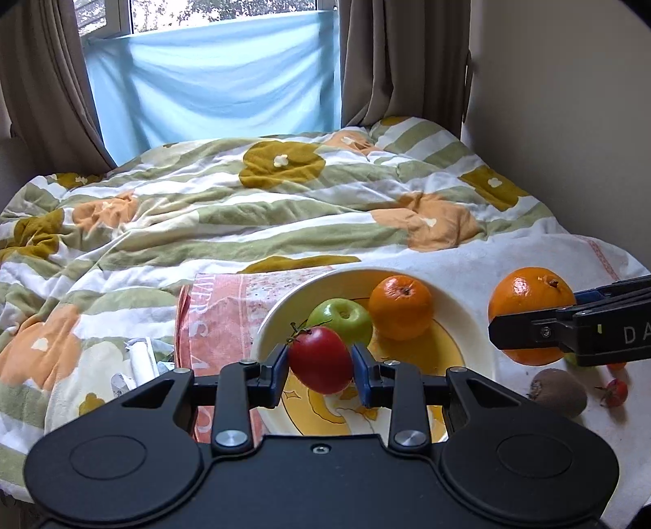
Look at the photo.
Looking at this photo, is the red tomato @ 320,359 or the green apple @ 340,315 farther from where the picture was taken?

The green apple.

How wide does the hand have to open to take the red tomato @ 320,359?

~1.1 inches.

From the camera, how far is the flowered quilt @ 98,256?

~25.6 inches.

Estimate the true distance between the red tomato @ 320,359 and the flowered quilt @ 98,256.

~31.3 inches.

